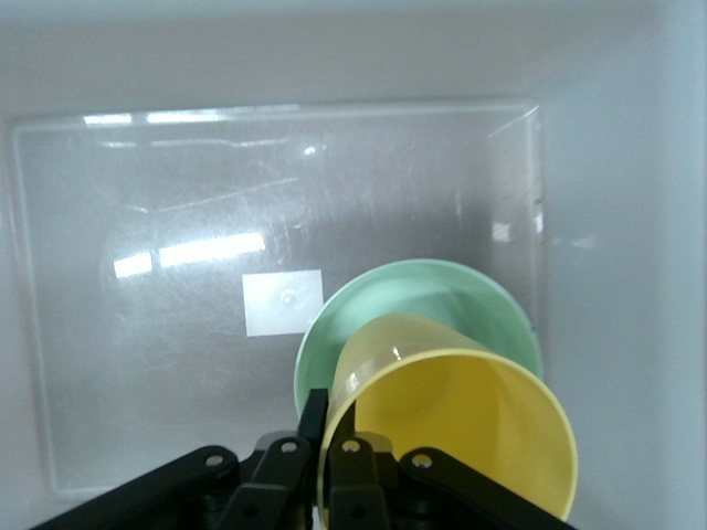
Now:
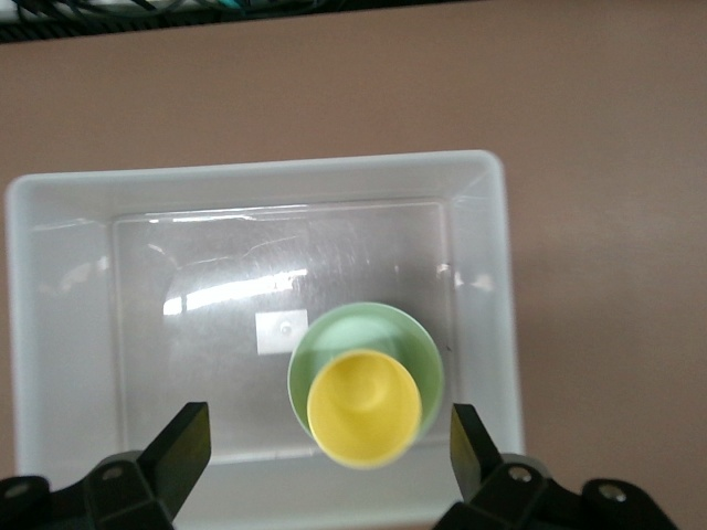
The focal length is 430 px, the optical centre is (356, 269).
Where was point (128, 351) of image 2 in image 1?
[49, 331]
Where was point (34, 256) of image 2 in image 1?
out of view
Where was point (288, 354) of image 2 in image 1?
[294, 338]
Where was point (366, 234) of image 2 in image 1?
[412, 154]
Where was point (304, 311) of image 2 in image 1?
[317, 272]
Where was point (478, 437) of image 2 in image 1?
on the gripper
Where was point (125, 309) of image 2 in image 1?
[40, 267]
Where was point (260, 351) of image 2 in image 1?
[250, 332]
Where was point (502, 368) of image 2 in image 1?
[663, 374]
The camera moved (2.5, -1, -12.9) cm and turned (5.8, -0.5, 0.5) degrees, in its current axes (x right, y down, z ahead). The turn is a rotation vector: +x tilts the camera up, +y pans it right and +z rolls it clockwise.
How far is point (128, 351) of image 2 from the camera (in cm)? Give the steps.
Same point in image 1: (49, 331)
Lens distortion: small
Corrected for the turn = (49, 331) rotated by (-5.8, 0.5, -0.5) degrees = (49, 378)
Parallax in x = 49 − 128 = -79 px
Pixels from centre = 49 − 356 = -307 px
Depth = (focal length × move right − pixels from centre × move ahead) ÷ parallax = (430 × 2.5 − (-307) × (-12.9)) ÷ (-79) = (1075 − 3960.3) ÷ (-79) = -2885.3 ÷ (-79) = 36.5 cm
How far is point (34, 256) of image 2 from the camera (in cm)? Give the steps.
Same point in image 1: out of view, so can't triangulate
Estimated depth ≈ 27.8 cm
